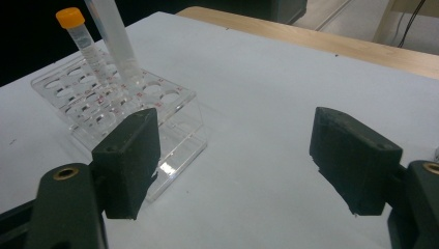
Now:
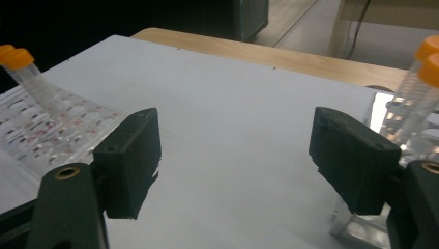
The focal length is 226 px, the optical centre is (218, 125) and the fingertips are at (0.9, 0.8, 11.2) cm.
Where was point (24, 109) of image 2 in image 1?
[83, 77]
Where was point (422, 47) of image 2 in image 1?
out of view
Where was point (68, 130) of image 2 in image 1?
[130, 101]
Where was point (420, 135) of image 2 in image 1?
out of view
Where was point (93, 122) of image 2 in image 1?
[156, 96]
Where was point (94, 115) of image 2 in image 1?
[156, 88]
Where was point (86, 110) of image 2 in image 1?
[146, 82]
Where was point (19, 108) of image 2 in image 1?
[78, 75]
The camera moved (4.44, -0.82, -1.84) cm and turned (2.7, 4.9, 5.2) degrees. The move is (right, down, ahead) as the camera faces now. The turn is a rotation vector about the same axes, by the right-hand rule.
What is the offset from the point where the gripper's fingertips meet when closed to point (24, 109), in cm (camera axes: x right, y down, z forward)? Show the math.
Match in image 1: (83, 77)
Lens distortion: small
Without the rotation = (83, 77) rotated by (-2.7, -4.9, -5.2) degrees = (53, 99)
Disparity in x = 53 − 24 = 29 px
Pixels from centre = 53 − 218 = -165 px
Depth = (focal length × move right − pixels from centre × move ahead) / disparity = (226 × 4.44 − (-165) × (-1.84)) / 29 = (1003.44 − 303.6) / 29 = 699.84 / 29 = 24.1 cm
Right of the camera ≈ -21.1 cm
Down from the camera ≈ -1.7 cm
Offset = (right, down, depth) − fingertips = (-21.1, -1.7, 24.1) − (0.9, 0.8, 11.2) = (-22.0, -2.5, 12.9) cm
Between the fingers? no
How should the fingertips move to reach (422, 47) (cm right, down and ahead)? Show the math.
Match in image 1: out of view, so can't triangulate
Depth by eye ≈ 14.0 cm
Right of the camera ≈ 12.8 cm
Down from the camera ≈ -4.9 cm
Offset = (right, down, depth) − fingertips = (12.8, -4.9, 14.0) − (0.9, 0.8, 11.2) = (11.9, -5.7, 2.8) cm
Between the fingers? no
